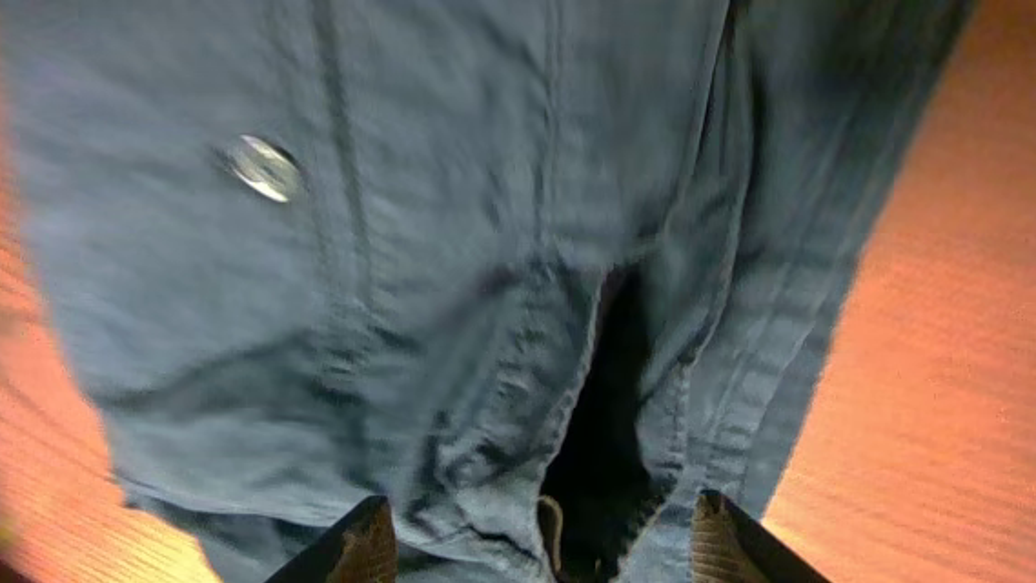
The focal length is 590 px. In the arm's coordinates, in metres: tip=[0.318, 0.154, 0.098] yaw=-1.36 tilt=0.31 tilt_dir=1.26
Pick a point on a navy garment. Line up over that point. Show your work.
Navy garment: at (445, 237)
Going straight down, the gripper lands at: (628, 349)
Error right in the picture ≈ -0.063 m
Error up in the picture ≈ 0.034 m
Picture right, in the arm's axes = (cos(yaw), sin(yaw)) = (cos(-1.36), sin(-1.36)) = (0.209, -0.978)
Picture up, in the arm's axes = (-sin(yaw), cos(yaw)) = (0.978, 0.209)
Move = error right · picture right + error up · picture up = -0.063 · (0.209, -0.978) + 0.034 · (0.978, 0.209) = (0.020, 0.069) m
New position = tip + move = (0.318, 0.154) + (0.020, 0.069) = (0.338, 0.223) m
Length of the move = √(0.020² + 0.069²) = 0.072 m
Lined up before moving (within 0.02 m)? 0.072 ≥ 0.02, so no
